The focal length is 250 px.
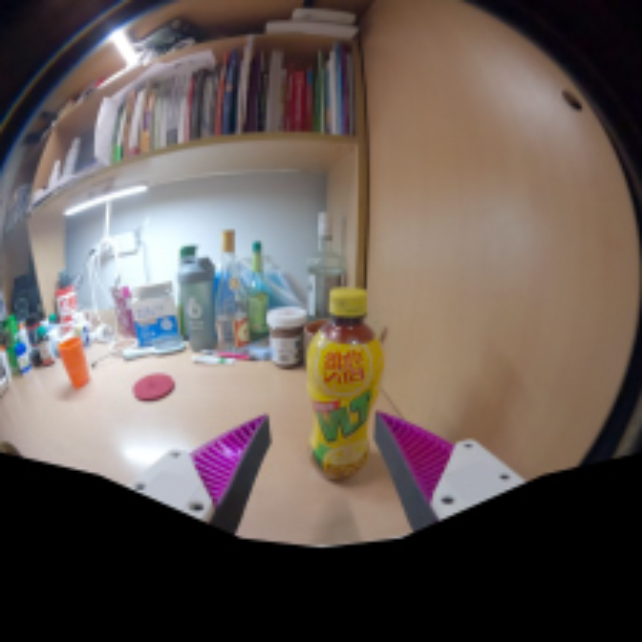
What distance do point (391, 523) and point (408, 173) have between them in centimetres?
43.7

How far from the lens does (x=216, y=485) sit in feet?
0.24

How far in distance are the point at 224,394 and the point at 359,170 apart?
48.3 cm

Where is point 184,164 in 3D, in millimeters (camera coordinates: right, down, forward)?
(-317, -356, 426)

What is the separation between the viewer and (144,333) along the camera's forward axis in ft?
1.75

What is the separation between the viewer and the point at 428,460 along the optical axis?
9.0 centimetres

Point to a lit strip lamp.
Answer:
(121,193)

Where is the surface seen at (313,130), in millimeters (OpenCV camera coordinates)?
(-19, -402, 419)

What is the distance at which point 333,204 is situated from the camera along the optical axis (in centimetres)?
60.8

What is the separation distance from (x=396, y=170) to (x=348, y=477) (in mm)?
433

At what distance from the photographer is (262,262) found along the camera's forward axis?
0.57m

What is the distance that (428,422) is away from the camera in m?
0.30

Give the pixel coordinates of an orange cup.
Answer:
(73, 359)

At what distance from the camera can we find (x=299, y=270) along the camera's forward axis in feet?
2.73

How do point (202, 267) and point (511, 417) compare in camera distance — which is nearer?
point (511, 417)

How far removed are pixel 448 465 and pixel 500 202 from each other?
0.705 feet

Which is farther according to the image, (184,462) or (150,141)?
(150,141)

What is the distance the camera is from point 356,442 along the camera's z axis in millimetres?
226

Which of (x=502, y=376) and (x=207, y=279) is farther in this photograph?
(x=207, y=279)

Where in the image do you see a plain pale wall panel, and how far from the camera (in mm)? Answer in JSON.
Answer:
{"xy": [488, 202], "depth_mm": 177}

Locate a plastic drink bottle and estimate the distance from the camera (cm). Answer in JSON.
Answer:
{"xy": [345, 385], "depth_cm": 19.8}

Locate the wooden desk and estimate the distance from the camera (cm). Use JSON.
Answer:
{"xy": [173, 431], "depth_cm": 28.8}
